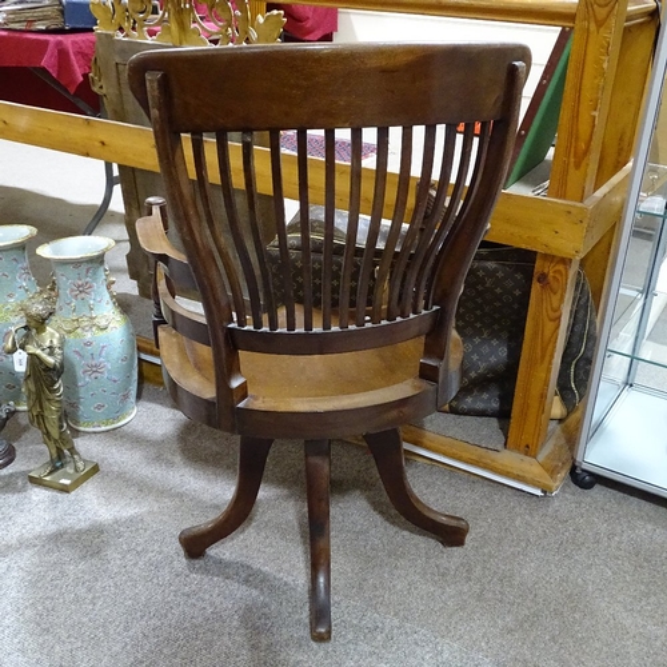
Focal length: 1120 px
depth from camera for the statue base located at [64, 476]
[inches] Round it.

approximately 88 inches

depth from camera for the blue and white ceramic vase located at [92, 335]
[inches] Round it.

approximately 92 inches

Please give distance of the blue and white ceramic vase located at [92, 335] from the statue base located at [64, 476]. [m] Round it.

approximately 0.30 meters

